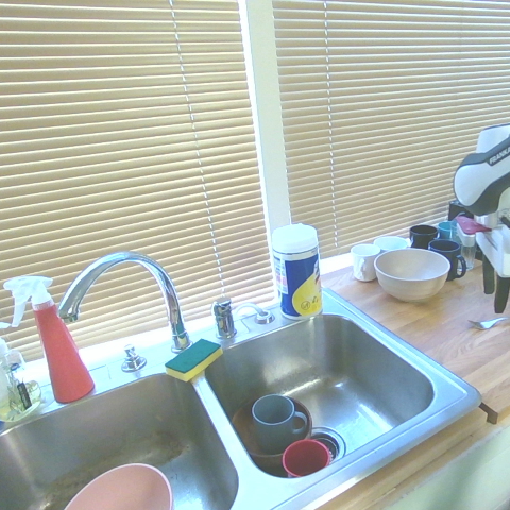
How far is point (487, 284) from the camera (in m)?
0.885
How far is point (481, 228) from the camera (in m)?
0.797
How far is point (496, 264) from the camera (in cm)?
74.8
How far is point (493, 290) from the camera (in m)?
0.888
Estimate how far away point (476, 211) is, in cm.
65.7
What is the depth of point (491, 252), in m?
0.783
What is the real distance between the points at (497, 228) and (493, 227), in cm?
1.4
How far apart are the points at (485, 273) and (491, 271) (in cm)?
1.3
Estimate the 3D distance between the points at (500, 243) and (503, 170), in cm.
18.0
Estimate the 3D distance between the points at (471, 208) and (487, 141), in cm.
14.9
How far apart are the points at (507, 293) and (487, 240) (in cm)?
10.7
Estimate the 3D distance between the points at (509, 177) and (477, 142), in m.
0.201
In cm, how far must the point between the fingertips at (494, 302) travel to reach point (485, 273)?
6.3
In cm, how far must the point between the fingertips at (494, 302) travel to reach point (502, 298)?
6.4
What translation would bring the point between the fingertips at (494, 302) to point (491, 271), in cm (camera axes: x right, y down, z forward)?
0.2, -6.2, 2.0
